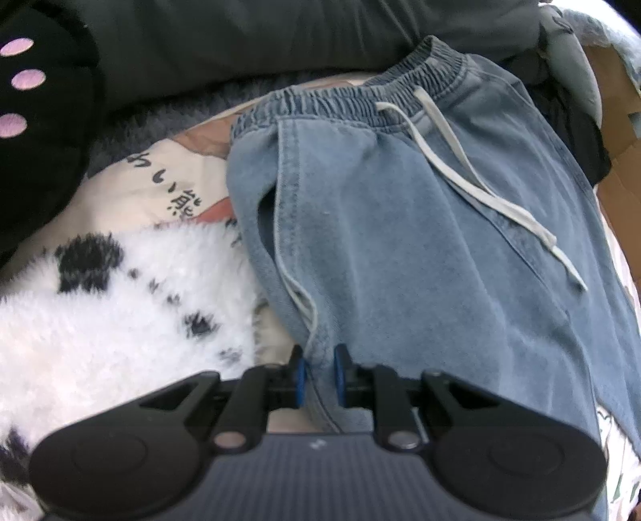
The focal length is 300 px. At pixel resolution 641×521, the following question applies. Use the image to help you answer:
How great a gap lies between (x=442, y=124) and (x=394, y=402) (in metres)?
0.27

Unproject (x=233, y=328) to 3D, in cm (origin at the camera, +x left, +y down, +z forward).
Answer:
(4.1, 2.4, 14.5)

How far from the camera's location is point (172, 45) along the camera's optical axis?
15.2 cm

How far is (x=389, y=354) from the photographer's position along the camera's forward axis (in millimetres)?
158

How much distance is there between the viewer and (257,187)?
150 mm

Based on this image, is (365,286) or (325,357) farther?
(365,286)

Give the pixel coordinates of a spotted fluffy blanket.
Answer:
[119,313]

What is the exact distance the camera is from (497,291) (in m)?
0.21

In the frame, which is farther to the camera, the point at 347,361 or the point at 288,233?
the point at 288,233

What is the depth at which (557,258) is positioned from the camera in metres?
0.25

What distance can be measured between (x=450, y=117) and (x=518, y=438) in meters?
0.32

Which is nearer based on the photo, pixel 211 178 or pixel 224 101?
pixel 211 178

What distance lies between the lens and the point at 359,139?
19.1cm

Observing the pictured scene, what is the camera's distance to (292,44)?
0.21 meters

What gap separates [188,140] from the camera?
19.2cm

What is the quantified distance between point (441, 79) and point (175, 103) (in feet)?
0.86

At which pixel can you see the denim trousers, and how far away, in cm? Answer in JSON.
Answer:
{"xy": [400, 240], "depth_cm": 18.5}

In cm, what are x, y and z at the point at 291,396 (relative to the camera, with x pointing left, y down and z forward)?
(0.8, 3.8, 9.4)

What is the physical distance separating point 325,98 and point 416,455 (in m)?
0.22
